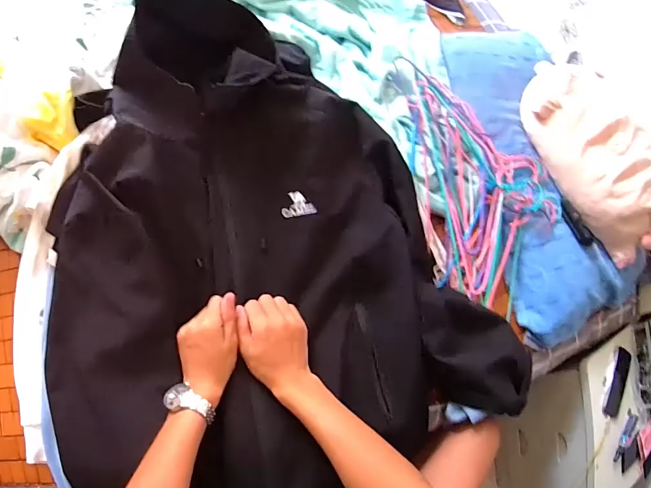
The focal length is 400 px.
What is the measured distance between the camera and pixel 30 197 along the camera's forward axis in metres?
0.498

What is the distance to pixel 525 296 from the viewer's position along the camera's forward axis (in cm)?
68.7

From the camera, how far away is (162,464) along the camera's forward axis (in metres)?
0.352

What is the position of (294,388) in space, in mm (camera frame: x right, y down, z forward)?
(-32, 181, 486)

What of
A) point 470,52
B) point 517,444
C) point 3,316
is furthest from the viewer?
point 517,444

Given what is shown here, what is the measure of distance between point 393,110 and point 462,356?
44.6 centimetres

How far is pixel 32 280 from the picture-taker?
0.485 metres

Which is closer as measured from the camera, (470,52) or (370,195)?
(370,195)

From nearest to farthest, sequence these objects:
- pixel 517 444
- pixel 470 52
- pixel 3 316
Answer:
pixel 3 316 < pixel 470 52 < pixel 517 444

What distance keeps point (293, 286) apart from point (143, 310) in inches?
8.52

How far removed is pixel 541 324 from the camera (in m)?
0.688

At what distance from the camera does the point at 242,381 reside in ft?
1.662

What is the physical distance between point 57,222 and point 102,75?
30.2cm

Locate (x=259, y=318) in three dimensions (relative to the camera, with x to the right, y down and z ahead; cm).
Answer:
(-8.4, 9.8, 51.8)

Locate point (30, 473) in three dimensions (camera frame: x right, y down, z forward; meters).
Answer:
(-0.414, 0.362, 0.412)

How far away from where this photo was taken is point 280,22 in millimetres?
749

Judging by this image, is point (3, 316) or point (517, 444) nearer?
point (3, 316)

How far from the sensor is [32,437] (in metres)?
0.419

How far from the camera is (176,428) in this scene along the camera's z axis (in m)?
0.400

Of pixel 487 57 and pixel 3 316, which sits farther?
pixel 487 57

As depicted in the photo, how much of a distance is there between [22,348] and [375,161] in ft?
1.993

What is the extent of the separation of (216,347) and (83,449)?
0.238 meters

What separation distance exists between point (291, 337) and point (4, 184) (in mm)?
507
